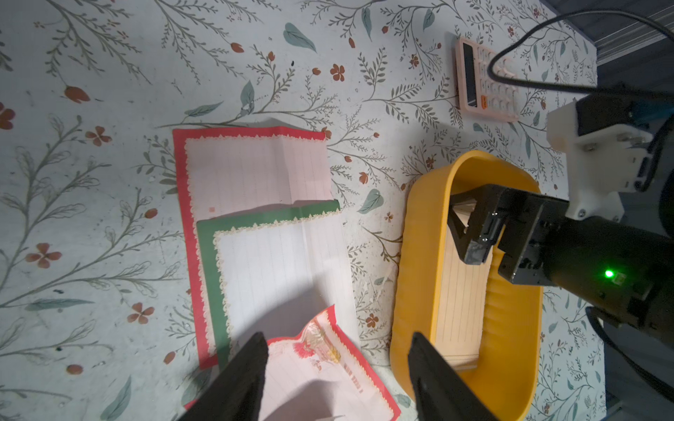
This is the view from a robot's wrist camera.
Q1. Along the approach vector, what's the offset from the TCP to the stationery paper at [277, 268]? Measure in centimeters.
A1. 9.2 cm

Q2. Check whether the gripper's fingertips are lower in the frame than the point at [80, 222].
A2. yes

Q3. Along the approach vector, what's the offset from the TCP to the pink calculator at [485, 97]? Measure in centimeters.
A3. 27.2 cm

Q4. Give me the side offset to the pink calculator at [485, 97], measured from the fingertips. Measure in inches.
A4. 7.6 in right

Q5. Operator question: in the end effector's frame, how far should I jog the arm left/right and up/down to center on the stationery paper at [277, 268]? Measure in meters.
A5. 0.049 m left, 0.040 m down

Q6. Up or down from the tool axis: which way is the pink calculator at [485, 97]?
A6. up

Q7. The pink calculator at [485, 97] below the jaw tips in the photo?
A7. no

